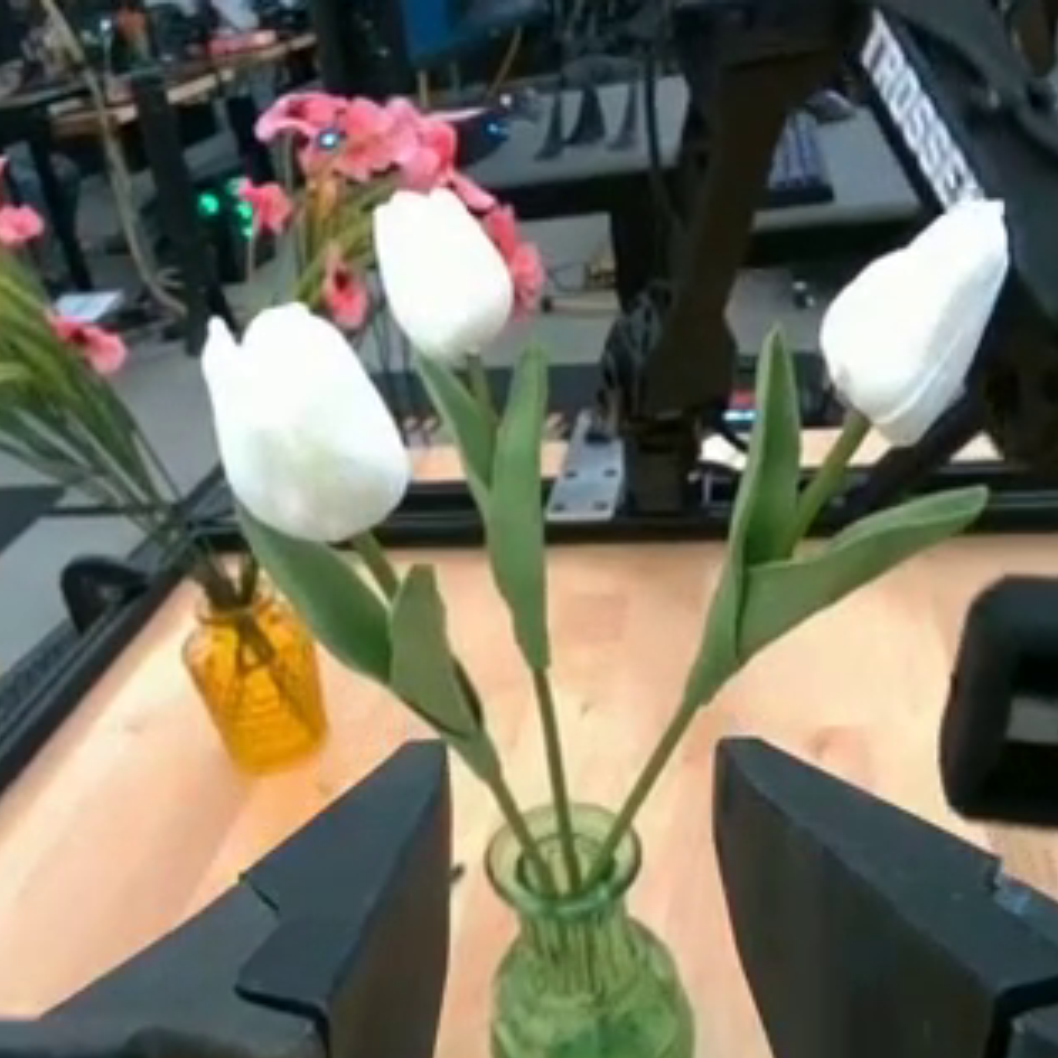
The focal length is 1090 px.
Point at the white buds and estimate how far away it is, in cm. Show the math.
Location: (307, 421)
Opposite edges: (260, 312), (345, 539)
Size in pixels = √((345 − 260)² + (539 − 312)²) = 242 px
Physical size ≈ 4.6 cm
Distance from the camera = focal length × physical size ÷ size in pixels = 1090 × 4.6 ÷ 242 = 20.7 cm
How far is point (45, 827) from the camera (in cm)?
62.7
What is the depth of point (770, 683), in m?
0.639
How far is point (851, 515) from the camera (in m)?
0.756
